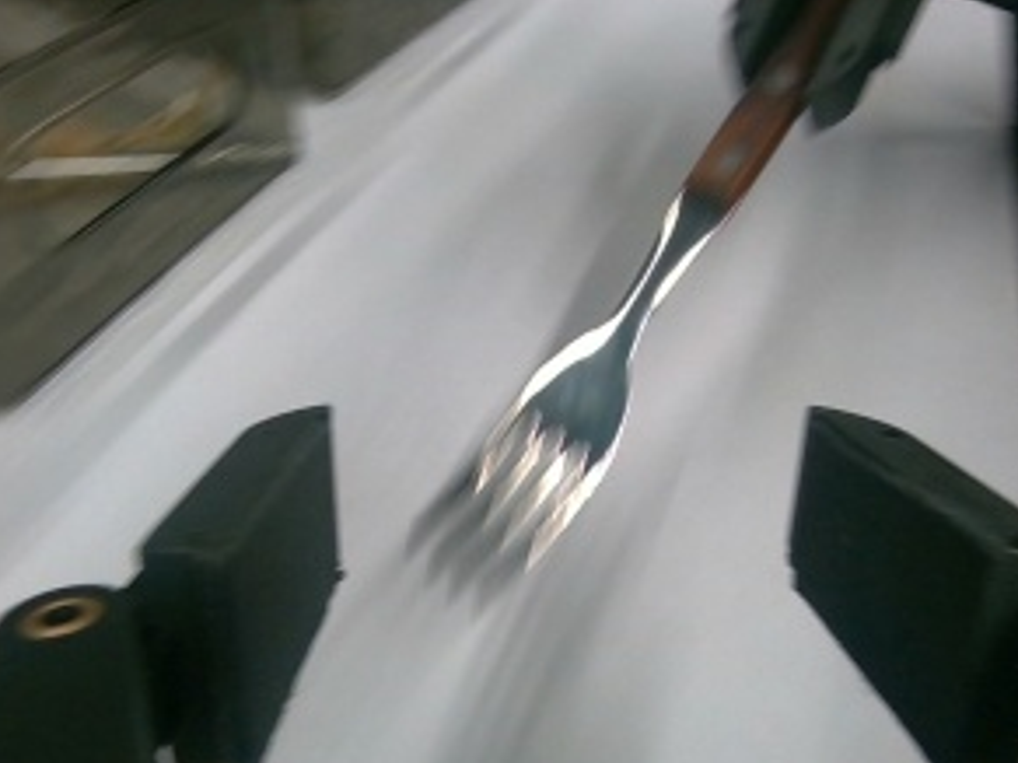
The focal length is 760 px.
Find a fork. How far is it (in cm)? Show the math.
Pixel: (543, 456)
Edges: (490, 534), (808, 90)
Apparent span = √((808 − 490)² + (534 − 90)²) = 546 px
Physical span ≈ 13.3 cm
Distance = focal length × physical span / apparent span = 760 × 13.3 / 546 = 18.5 cm
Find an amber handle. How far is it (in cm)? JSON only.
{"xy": [771, 103], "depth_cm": 18.1}
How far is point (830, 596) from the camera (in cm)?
9.2
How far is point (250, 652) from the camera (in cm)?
7.0
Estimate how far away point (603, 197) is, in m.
0.286
